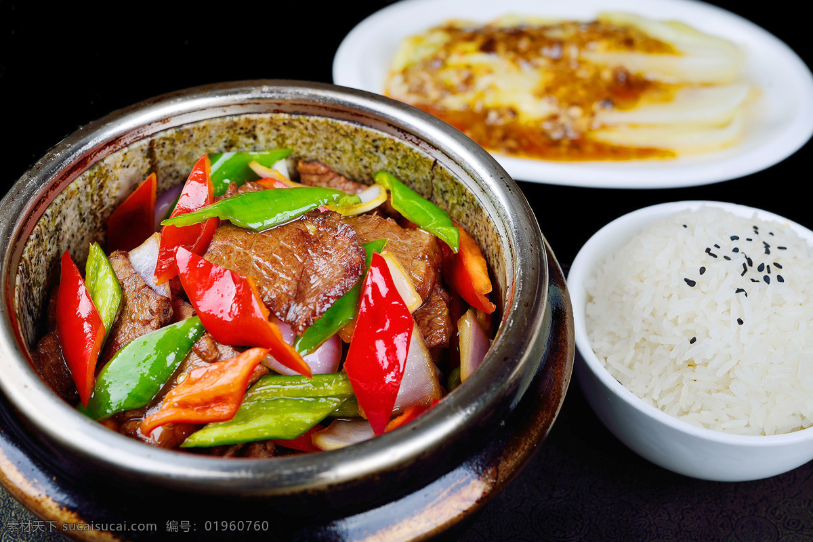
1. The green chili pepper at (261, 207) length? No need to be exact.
73 mm
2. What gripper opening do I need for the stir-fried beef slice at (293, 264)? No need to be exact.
38 mm
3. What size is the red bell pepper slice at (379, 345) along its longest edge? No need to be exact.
60 mm
